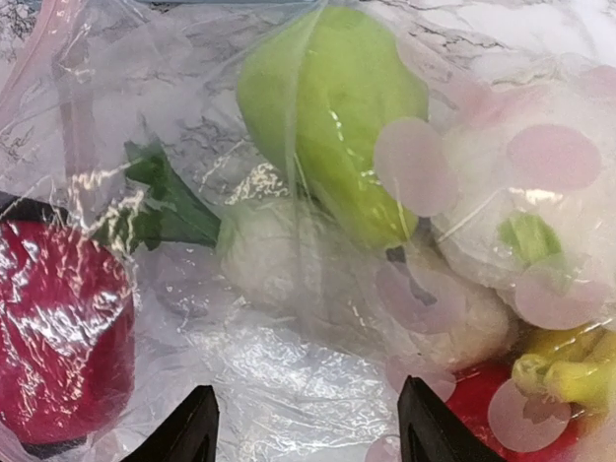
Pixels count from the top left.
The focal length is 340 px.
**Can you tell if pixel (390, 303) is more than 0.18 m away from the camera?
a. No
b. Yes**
a.

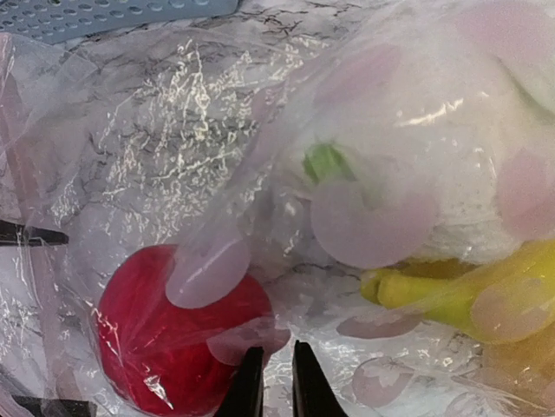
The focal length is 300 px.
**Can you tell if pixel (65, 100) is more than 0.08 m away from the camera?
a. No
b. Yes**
b.

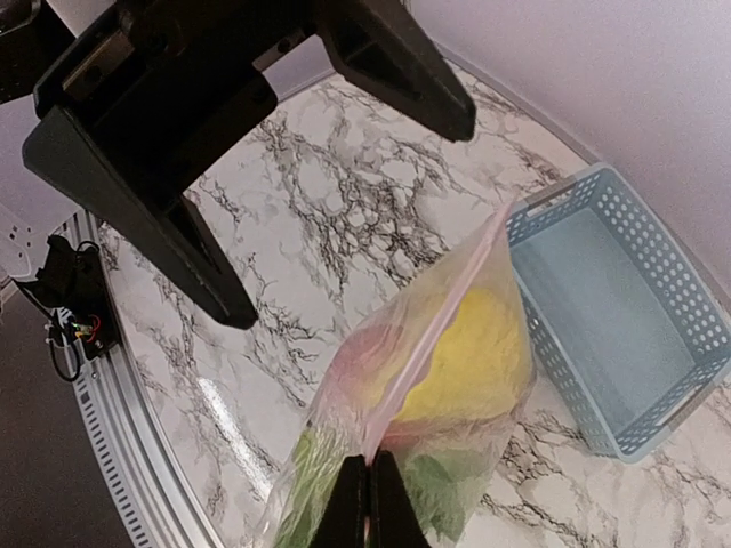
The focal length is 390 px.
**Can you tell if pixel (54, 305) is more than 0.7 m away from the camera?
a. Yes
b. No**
b.

